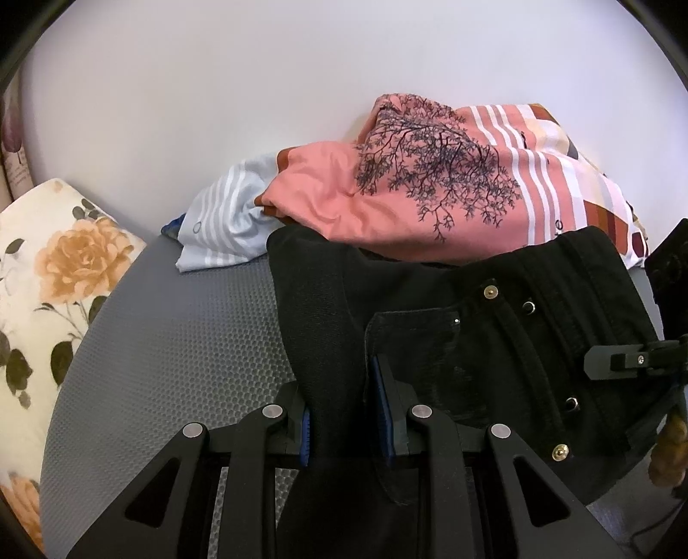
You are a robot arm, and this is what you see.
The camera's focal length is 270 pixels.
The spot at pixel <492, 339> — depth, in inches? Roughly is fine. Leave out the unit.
5
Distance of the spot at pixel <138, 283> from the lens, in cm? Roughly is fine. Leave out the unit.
26
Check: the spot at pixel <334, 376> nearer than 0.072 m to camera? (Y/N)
N
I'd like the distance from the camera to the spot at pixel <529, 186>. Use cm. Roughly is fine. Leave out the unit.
21
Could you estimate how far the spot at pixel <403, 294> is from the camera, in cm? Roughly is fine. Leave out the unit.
16
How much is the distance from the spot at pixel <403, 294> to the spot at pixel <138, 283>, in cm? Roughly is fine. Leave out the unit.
32
